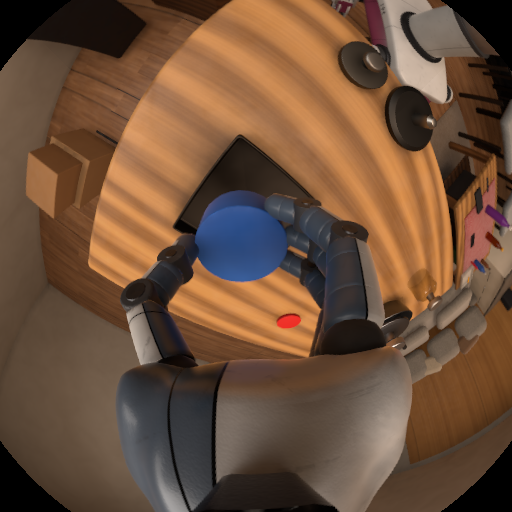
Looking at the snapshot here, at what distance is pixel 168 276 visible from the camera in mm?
98

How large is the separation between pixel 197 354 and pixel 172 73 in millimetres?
2851

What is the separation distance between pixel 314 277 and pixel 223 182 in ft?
0.53

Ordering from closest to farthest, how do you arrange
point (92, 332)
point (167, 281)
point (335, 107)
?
1. point (167, 281)
2. point (335, 107)
3. point (92, 332)

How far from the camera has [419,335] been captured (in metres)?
1.81

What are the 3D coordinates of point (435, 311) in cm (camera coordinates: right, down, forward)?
(257.9, 79.7, 178.2)

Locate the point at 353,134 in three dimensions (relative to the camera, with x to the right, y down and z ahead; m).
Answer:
(0.122, -0.152, 0.183)

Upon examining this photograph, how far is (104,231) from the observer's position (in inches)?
9.67

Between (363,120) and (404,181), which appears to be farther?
(404,181)

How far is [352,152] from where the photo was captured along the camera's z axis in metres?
0.20

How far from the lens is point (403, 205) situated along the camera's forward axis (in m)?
0.24

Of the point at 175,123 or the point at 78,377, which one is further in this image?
the point at 78,377

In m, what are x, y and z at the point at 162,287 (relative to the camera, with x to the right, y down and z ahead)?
(-0.051, 0.017, 0.094)

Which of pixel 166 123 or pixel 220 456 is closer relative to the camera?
pixel 220 456

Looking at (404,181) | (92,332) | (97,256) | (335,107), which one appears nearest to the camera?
(335,107)

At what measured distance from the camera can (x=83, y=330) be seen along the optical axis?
5.018 ft

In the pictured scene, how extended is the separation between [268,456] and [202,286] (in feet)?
1.09

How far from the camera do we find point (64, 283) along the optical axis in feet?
4.66

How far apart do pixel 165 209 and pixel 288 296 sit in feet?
0.88

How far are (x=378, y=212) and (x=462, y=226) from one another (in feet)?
3.96

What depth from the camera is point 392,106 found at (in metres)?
0.14

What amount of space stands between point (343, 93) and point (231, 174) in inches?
6.88

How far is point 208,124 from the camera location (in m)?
0.17
